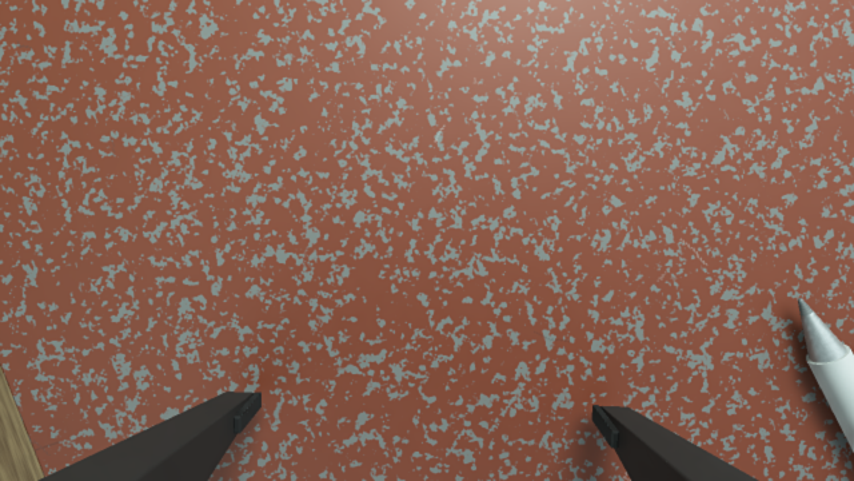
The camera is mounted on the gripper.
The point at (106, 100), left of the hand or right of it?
left

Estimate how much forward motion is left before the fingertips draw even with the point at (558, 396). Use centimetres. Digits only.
0.6

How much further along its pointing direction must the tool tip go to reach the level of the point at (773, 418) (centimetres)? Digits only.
0.7

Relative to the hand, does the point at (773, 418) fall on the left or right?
right

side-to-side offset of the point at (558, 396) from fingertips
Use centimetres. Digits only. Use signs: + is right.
+3.5

